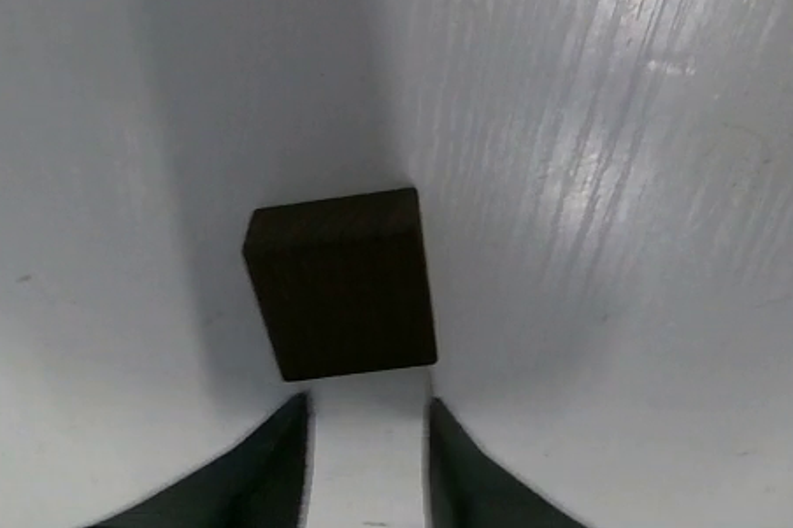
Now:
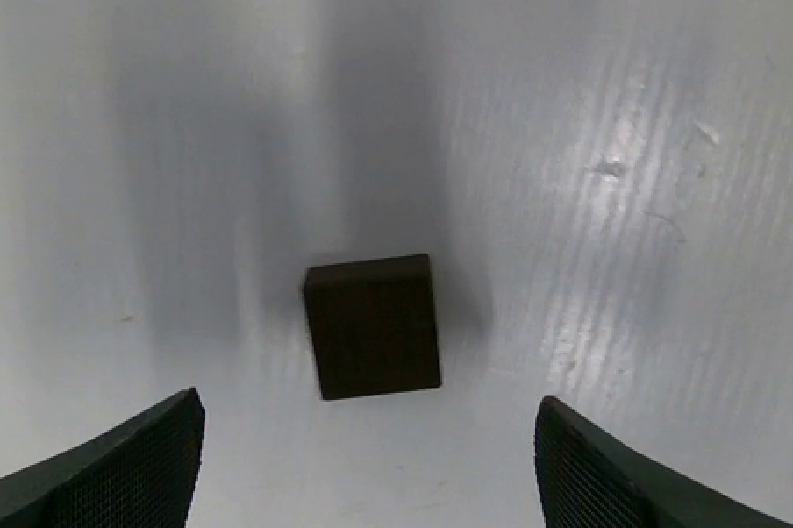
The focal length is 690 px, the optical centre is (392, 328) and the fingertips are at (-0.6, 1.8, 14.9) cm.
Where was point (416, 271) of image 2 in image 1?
[400, 223]
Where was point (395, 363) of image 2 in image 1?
[375, 339]
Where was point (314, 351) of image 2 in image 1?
[267, 329]
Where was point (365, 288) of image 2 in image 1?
[330, 248]
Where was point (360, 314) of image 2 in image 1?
[325, 280]
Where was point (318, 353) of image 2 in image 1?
[272, 331]
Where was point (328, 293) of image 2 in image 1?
[280, 258]
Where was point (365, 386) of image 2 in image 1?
[336, 367]
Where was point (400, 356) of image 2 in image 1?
[382, 330]
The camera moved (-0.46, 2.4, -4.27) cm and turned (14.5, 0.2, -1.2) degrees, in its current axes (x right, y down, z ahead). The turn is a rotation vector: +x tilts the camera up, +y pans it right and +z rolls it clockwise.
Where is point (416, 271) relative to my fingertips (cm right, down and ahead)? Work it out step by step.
In image 1: (400, 223)
Lens distortion: small
With the camera's turn undone = (400, 223) rotated by (-14.5, -0.2, 1.2) degrees = (398, 399)
Disparity in y = 399 - 271 = 128 px
Pixels from centre = 399 - 328 = 71 px
Depth = (focal length * move down - pixels from centre * move ahead) / disparity = (690 * 2.4 - 71 * (-4.27)) / 128 = (1656 - (-303.17)) / 128 = 1959.17 / 128 = 15.3 cm
Right of the camera = (x - centre x) * depth / focal length = (416 - 392) * 15.3 / 690 = 0.5 cm
Down from the camera = (y - centre y) * depth / focal length = (271 - 328) * 15.3 / 690 = -1.3 cm
From the fingertips = (right, down, depth) - fingertips = (0.5, -1.3, 15.3) - (-0.6, 1.8, 14.9) = (1.1, -3.1, 0.4) cm
Would closing now pinch that exact spot? no
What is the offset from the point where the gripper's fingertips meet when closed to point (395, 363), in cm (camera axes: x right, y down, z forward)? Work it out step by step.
In image 1: (375, 339)
Lens distortion: small
With the camera's turn undone = (375, 339) rotated by (-14.5, -0.2, 1.2) degrees = (370, 518)
Disparity in y = 518 - 363 = 155 px
Pixels from centre = 518 - 328 = 190 px
Depth = (focal length * move down - pixels from centre * move ahead) / disparity = (690 * 2.4 - 190 * (-4.27)) / 155 = (1656 - (-811.3)) / 155 = 2467.3 / 155 = 15.9 cm
Right of the camera = (x - centre x) * depth / focal length = (395 - 392) * 15.9 / 690 = 0.1 cm
Down from the camera = (y - centre y) * depth / focal length = (363 - 328) * 15.9 / 690 = 0.8 cm
From the fingertips = (right, down, depth) - fingertips = (0.1, 0.8, 15.9) - (-0.6, 1.8, 14.9) = (0.7, -1.0, 1.0) cm
Would closing now pinch that exact spot? maybe
